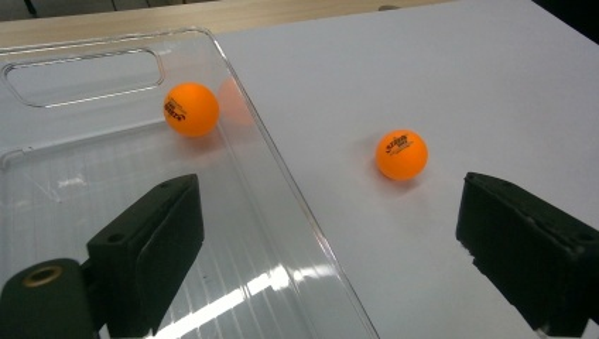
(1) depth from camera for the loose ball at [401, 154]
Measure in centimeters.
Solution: roughly 22.8 centimeters
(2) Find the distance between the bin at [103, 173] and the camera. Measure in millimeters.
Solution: roughly 220 millimeters
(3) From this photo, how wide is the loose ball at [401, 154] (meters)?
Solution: roughly 0.038 meters
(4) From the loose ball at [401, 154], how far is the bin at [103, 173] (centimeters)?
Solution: roughly 21.8 centimeters
